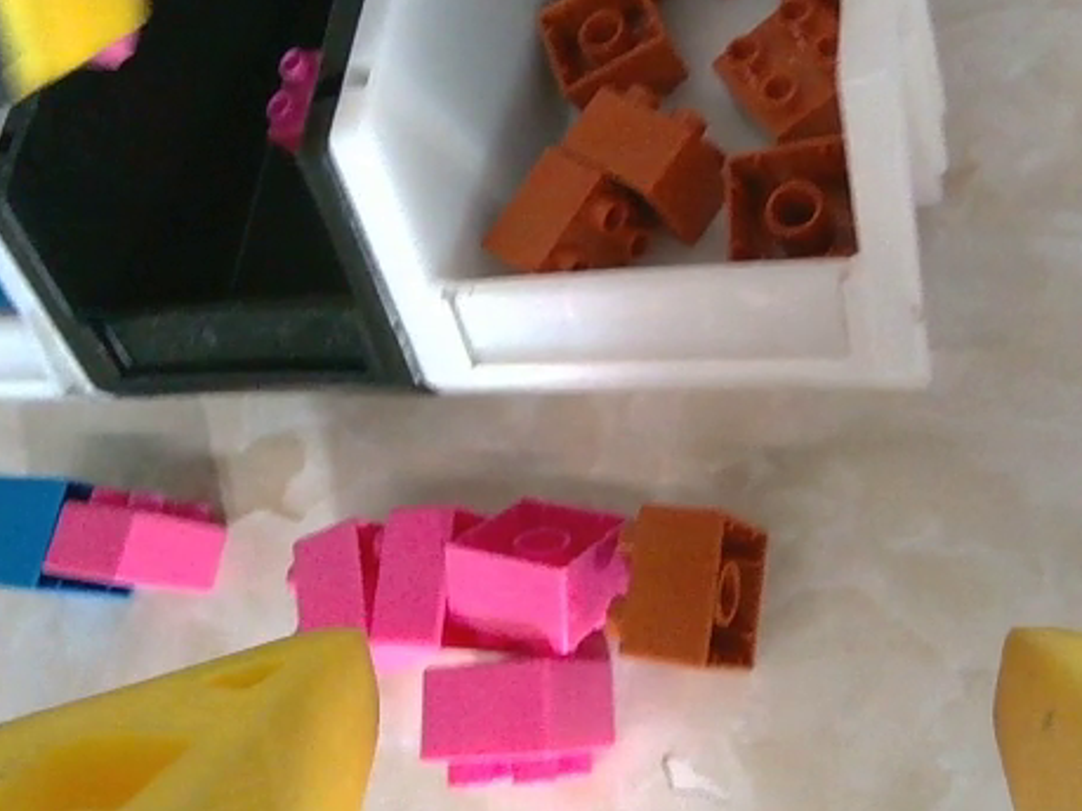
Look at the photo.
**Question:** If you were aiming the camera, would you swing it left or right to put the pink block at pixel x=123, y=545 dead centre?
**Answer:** Left

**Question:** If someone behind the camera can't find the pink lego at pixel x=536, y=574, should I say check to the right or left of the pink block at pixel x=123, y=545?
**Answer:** Right

